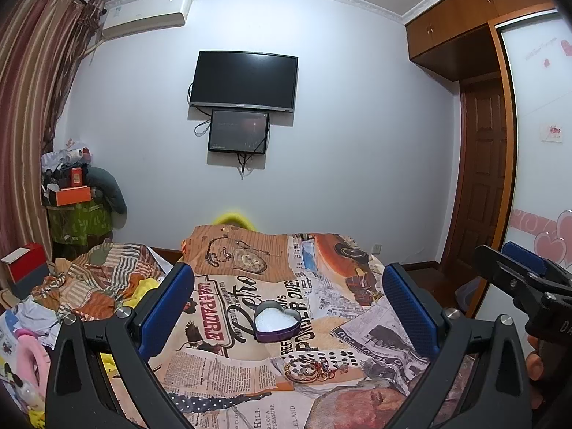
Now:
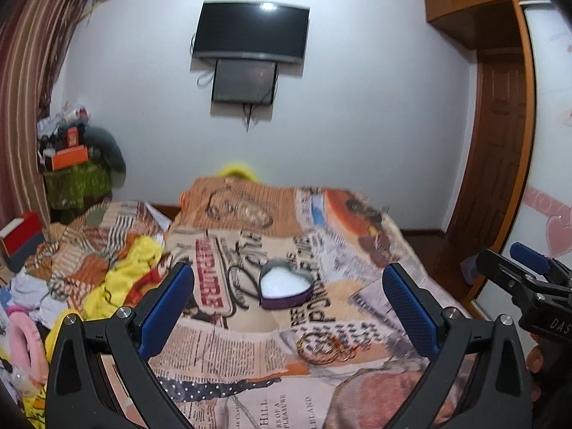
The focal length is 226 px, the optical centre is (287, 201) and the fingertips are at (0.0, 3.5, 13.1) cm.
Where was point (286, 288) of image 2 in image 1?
[277, 324]
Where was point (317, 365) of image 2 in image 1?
[301, 384]
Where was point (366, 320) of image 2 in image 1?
[345, 349]
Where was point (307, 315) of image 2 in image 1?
[295, 346]
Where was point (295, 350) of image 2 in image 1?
[283, 372]
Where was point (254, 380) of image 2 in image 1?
[250, 395]
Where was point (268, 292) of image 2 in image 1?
[262, 328]
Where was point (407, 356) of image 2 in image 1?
[380, 376]
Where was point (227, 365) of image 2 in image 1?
[228, 384]
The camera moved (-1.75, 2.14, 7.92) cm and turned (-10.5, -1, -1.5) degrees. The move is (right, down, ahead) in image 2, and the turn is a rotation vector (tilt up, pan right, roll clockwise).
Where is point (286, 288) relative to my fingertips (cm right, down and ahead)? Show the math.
Same point in image 1: (277, 324)
Lens distortion: too large to triangulate
Depth ≈ 37.2 cm
Right of the camera ≈ -0.2 cm
Down from the camera ≈ 15.2 cm
Offset = (right, down, depth) − fingertips = (-0.2, 15.2, 37.2) − (0.0, 3.5, 13.1) = (-0.2, 11.7, 24.1) cm
Between the fingers? no
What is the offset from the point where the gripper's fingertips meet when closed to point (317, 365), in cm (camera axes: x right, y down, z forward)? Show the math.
Same point in image 1: (301, 384)
Lens distortion: too large to triangulate
Depth ≈ 22.2 cm
Right of the camera ≈ 3.6 cm
Down from the camera ≈ 20.3 cm
Offset = (right, down, depth) − fingertips = (3.6, 20.3, 22.2) − (0.0, 3.5, 13.1) = (3.6, 16.8, 9.1) cm
Between the fingers? no
